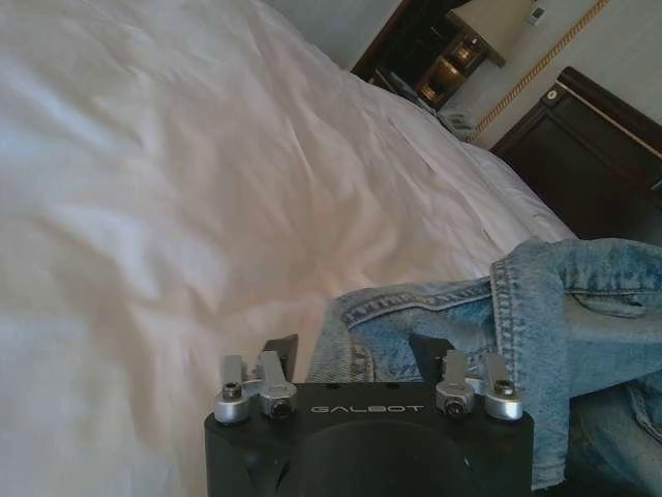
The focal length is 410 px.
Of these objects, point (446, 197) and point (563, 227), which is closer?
point (446, 197)

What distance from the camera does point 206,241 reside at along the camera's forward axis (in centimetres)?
32.6

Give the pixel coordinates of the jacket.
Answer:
(414, 312)

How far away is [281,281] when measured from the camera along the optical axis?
1.204ft

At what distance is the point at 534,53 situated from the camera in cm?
226.5

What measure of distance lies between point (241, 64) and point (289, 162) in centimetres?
24.5

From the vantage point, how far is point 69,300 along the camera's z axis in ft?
0.753

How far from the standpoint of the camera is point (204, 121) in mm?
437

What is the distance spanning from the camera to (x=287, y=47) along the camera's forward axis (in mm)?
1006

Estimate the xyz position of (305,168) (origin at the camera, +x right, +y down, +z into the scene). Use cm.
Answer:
(-3.5, -11.2, 53.9)

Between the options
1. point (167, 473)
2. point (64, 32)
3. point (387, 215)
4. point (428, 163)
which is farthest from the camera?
point (428, 163)

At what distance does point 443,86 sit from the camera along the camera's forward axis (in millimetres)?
2419

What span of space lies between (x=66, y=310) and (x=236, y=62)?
53.2cm

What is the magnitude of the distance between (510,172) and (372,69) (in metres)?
2.019

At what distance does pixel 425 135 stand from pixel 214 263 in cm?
111.2

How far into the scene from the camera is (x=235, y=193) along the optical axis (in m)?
0.394

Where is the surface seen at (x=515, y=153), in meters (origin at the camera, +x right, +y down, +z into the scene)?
(0.980, -0.531, 2.174)

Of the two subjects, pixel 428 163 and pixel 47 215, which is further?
pixel 428 163
